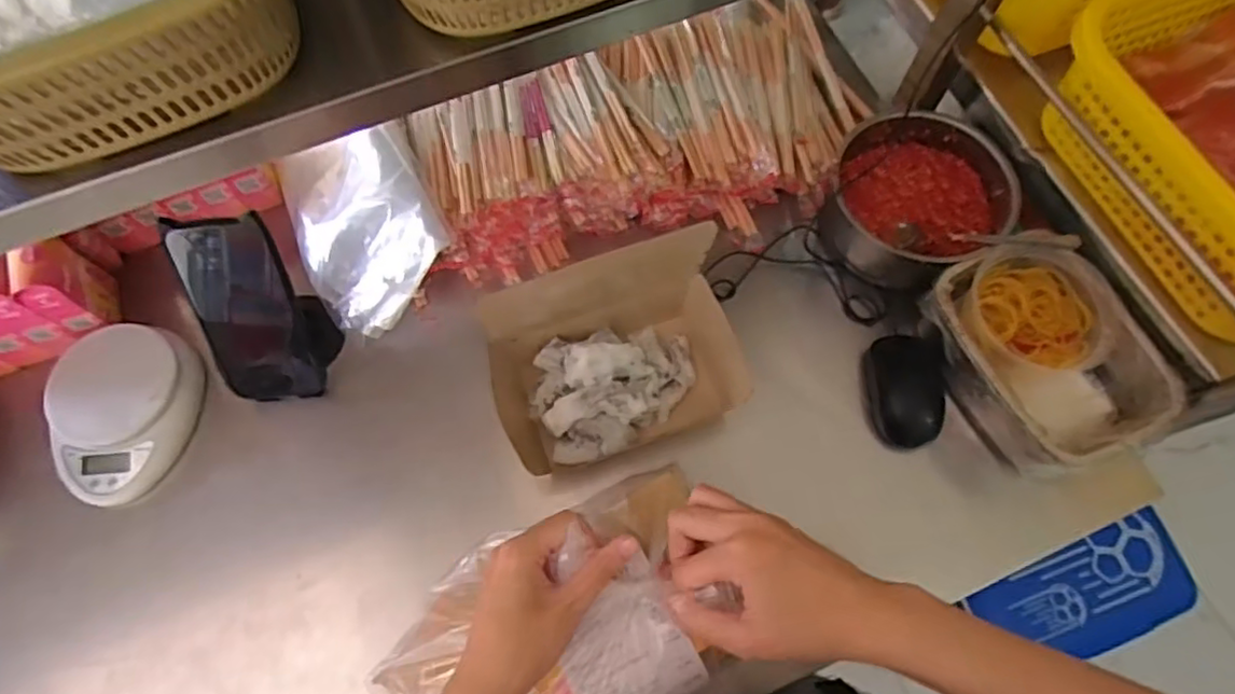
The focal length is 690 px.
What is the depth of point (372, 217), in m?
0.611
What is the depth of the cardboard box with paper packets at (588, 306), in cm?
59.3
